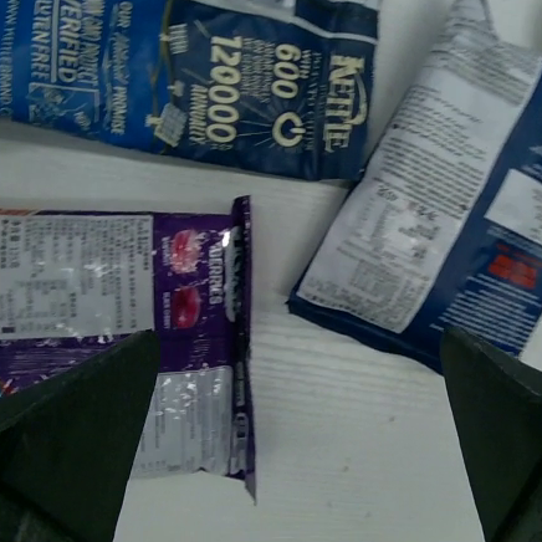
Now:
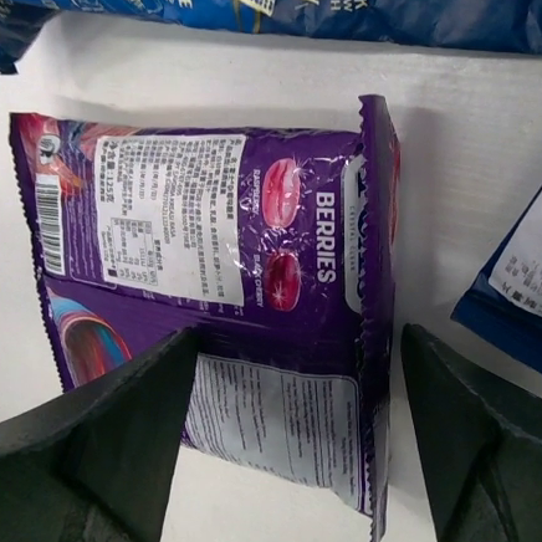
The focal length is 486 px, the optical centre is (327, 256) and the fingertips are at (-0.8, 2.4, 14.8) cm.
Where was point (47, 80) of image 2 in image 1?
out of view
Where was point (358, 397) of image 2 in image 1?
[234, 378]
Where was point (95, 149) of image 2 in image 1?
out of view
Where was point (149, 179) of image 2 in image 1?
[64, 247]
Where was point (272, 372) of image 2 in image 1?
[176, 375]
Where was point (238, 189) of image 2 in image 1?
[152, 250]
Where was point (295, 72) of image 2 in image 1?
[162, 178]
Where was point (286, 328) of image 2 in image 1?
[188, 340]
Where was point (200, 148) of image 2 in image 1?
[111, 224]
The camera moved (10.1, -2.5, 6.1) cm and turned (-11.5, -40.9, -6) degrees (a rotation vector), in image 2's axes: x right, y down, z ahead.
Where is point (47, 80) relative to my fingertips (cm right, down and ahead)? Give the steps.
Same point in image 1: out of view, so can't triangulate
Estimated depth ≈ 19.8 cm
Right of the camera ≈ -11.6 cm
Down from the camera ≈ -7.3 cm
Offset = (right, down, depth) − fingertips = (-11.6, -7.3, 19.8) − (-0.8, 2.4, 14.8) = (-10.8, -9.7, 5.0) cm
Would closing now pinch that exact spot? no
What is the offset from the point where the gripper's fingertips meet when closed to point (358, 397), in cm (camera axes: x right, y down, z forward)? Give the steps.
Same point in image 1: (234, 378)
Lens distortion: small
Corrected for the turn = (234, 378) rotated by (11.5, 40.9, 6) degrees = (597, 291)
Shift in x = 597 − 358 = 239 px
Pixels from centre = 597 − 327 = 270 px
Depth = (focal length × move right − pixels from centre × move ahead) ÷ shift = (486 × 10.1 − 270 × 6.1) ÷ 239 = (4908.6 − 1647) ÷ 239 = 3261.6 ÷ 239 = 13.6 cm
Right of the camera = (x − centre x) × depth ÷ focal length = (358 − 327) × 13.6 ÷ 486 = 0.9 cm
Down from the camera = (y − centre y) × depth ÷ focal length = (397 − 256) × 13.6 ÷ 486 = 3.9 cm
Offset = (right, down, depth) − fingertips = (0.9, 3.9, 13.6) − (-0.8, 2.4, 14.8) = (1.7, 1.5, -1.2) cm
Would closing now pinch that exact spot? yes
